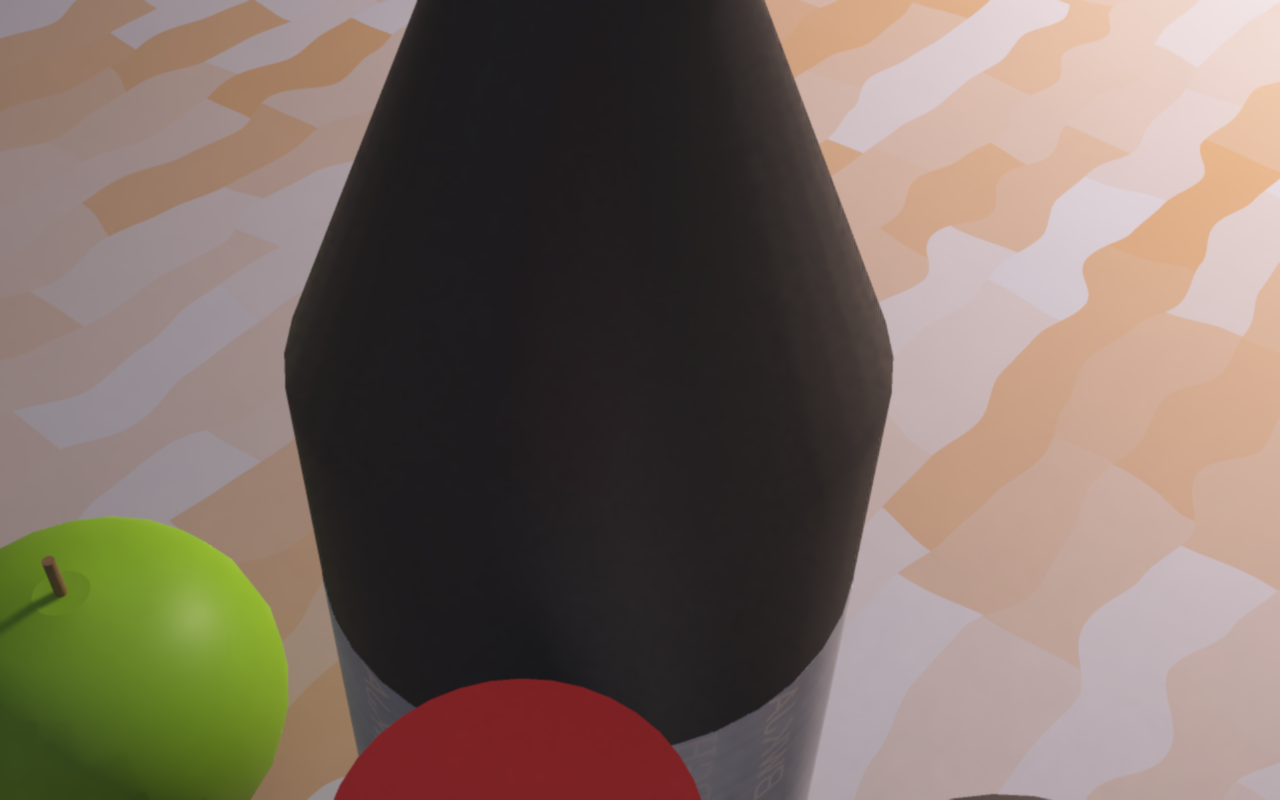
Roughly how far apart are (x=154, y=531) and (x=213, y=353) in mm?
146

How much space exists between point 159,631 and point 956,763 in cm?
18.9

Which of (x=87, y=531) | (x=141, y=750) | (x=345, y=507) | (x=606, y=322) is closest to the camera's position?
(x=606, y=322)

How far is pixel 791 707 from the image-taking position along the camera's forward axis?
0.19 meters

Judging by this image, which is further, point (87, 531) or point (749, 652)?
point (87, 531)

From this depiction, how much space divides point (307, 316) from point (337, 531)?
0.084 feet

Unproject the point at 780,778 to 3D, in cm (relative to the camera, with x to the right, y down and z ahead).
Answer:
(2.0, 5.4, 20.6)

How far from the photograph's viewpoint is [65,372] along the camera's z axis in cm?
44.2

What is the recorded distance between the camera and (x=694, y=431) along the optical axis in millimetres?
151

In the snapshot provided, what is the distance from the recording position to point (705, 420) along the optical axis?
0.496 ft

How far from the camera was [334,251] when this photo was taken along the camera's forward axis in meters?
0.16

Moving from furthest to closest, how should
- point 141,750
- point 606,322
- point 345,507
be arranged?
point 141,750
point 345,507
point 606,322

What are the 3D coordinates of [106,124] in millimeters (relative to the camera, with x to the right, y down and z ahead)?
(-198, -102, 537)

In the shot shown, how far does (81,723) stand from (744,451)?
182 mm

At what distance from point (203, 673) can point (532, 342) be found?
0.18 metres

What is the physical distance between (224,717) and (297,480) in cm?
12.5

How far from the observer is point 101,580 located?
11.60 inches

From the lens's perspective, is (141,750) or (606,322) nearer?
(606,322)

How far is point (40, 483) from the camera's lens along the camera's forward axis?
1.343 feet

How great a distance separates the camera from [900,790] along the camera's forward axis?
347mm

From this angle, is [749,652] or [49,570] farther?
[49,570]

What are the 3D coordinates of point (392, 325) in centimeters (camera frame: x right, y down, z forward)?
(-2.6, -0.8, 15.3)

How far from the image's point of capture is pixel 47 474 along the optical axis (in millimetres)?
412
